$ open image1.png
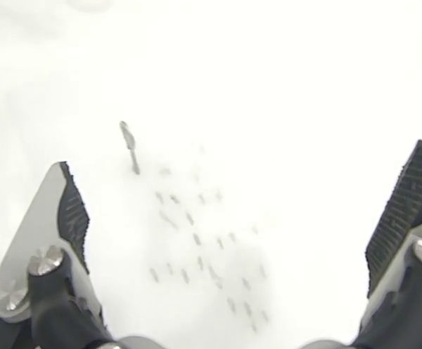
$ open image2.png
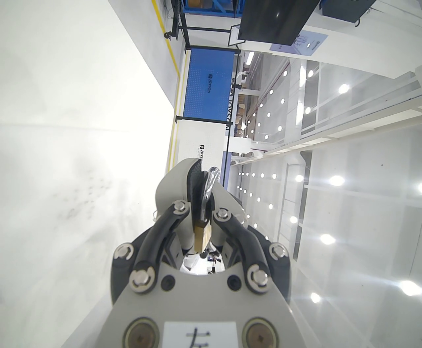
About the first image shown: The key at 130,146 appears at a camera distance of 22.8 cm.
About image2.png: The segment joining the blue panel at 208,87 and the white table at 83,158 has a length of 341.9 cm.
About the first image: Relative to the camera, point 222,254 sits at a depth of 22.5 cm.
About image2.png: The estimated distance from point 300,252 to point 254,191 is 337.1 cm.
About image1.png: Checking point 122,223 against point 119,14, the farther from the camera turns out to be point 119,14.
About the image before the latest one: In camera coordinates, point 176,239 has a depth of 22.0 cm.
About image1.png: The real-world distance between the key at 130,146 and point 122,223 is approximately 5.1 cm.
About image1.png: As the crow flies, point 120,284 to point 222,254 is 6.5 cm.
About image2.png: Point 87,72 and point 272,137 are 762.0 cm apart.
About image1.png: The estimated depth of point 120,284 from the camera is 20.6 cm.
